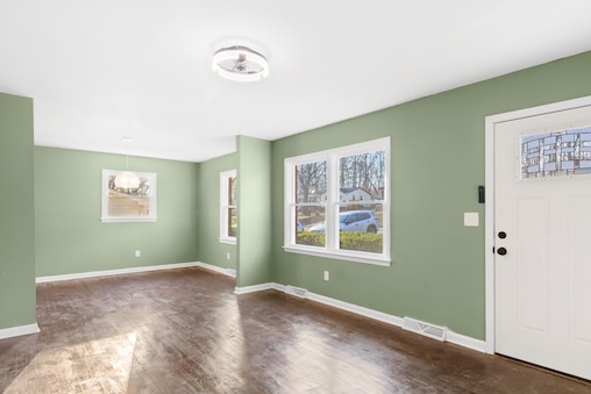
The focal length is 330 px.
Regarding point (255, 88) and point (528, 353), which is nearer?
point (528, 353)

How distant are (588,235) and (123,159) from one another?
7743 mm

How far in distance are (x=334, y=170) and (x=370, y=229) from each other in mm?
1022

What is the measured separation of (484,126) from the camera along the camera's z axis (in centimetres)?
299

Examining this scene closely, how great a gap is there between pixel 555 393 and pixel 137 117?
5.21 meters

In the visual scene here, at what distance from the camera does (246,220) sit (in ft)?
17.7

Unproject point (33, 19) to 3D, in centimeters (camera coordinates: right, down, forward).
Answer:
(-168, -114, 236)

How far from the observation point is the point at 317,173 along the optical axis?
198 inches

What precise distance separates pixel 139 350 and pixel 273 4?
10.4 feet

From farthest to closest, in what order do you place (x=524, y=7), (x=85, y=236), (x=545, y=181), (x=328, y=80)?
(x=85, y=236)
(x=328, y=80)
(x=545, y=181)
(x=524, y=7)

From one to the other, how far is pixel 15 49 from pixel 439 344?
14.4 feet

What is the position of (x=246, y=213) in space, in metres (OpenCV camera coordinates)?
(-0.78, 0.28, 5.41)

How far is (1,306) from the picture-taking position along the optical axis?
364 centimetres

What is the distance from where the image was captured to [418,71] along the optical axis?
2898 mm

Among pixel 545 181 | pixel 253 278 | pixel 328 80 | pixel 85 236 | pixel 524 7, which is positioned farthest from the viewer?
pixel 85 236

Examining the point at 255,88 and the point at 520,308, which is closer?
the point at 520,308

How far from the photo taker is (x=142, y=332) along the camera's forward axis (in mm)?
3678

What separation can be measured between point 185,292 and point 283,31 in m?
4.49

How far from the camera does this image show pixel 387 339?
10.6ft

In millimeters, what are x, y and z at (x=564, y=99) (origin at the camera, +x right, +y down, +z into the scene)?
(2148, -777, 2495)

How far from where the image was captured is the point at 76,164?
269 inches

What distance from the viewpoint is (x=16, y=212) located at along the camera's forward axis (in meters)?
3.75

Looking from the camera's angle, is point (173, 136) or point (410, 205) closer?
point (410, 205)
